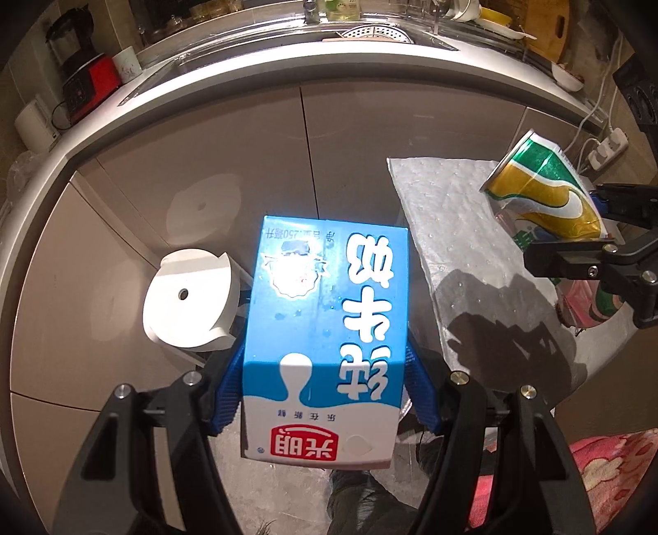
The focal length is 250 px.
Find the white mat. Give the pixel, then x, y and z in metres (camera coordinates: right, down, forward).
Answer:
[464, 246], at (0.171, -0.026, 0.275)

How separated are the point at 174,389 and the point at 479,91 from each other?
1.760 ft

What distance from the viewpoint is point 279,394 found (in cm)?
8.5

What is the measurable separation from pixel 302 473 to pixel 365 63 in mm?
1142

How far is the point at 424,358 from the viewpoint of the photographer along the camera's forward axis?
0.278 feet

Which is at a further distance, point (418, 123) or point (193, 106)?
point (418, 123)

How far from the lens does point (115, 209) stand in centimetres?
46.5

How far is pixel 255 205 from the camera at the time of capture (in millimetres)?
548

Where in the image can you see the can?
(542, 197)

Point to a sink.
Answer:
(370, 32)

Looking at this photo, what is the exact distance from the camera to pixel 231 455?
2.407 feet

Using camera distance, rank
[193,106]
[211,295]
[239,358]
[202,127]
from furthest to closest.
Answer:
[211,295], [202,127], [193,106], [239,358]

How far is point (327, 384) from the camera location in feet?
0.285

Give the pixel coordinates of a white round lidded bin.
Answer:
[189, 304]

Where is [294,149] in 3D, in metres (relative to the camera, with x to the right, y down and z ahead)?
(-0.054, -0.217, 0.425)

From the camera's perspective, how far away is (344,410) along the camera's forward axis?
0.084 m

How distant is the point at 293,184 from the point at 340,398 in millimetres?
480

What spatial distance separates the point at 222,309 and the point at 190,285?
12.7 cm

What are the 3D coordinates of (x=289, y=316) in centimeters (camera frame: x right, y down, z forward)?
(-1.3, 1.8, 9.4)

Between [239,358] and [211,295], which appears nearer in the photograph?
[239,358]

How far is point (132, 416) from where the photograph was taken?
5.0 centimetres
